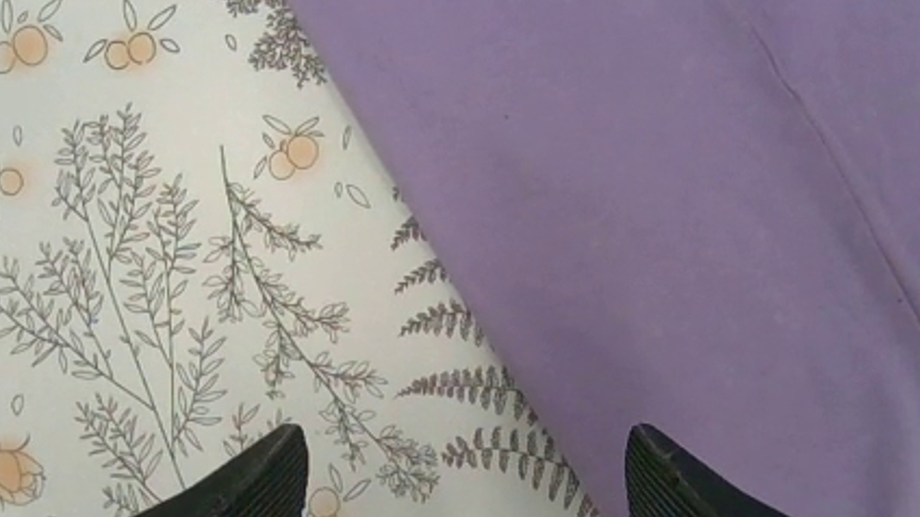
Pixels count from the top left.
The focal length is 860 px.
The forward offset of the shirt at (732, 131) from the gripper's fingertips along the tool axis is 12.1 cm.
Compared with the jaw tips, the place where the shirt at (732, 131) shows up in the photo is higher.
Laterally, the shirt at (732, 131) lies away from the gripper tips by 7.6 cm right.
